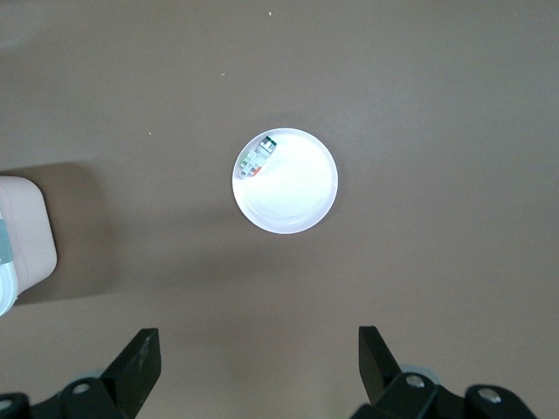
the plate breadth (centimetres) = 18.4
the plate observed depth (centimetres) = 60.8
